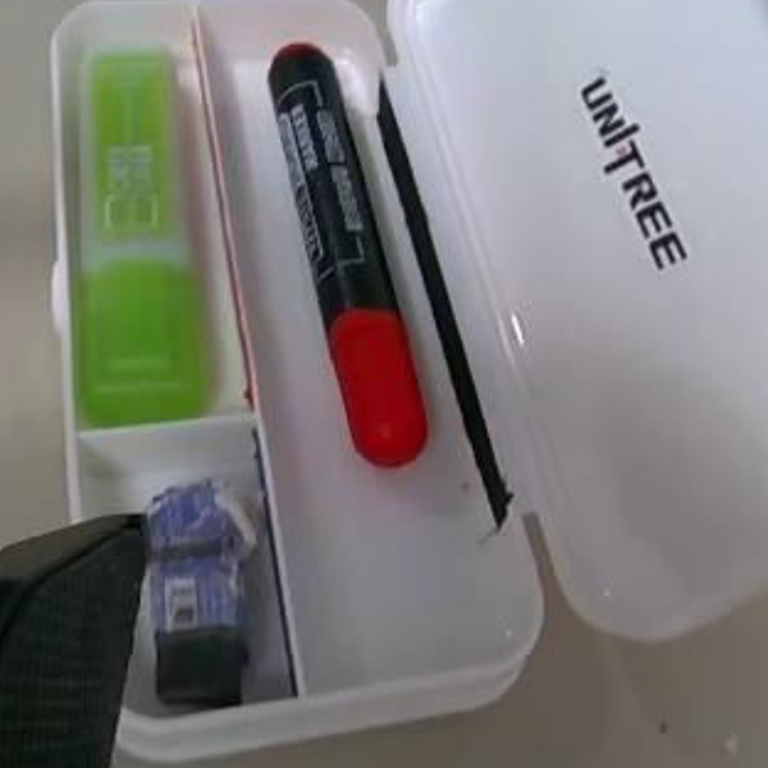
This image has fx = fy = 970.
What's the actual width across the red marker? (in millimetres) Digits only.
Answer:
17
